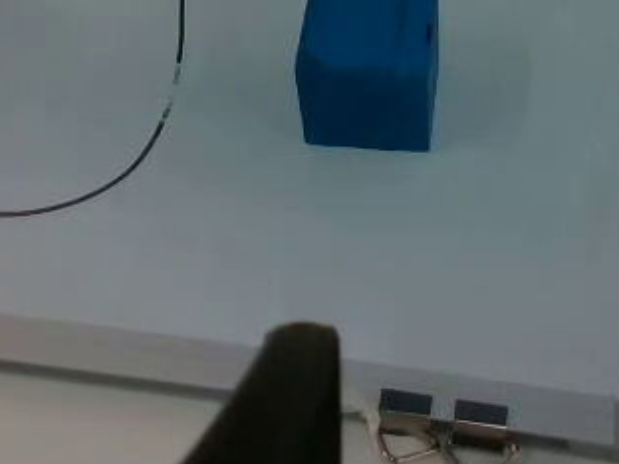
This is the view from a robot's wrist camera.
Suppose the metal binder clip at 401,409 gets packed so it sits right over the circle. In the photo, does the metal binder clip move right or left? Left
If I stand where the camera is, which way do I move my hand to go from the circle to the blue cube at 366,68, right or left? Right
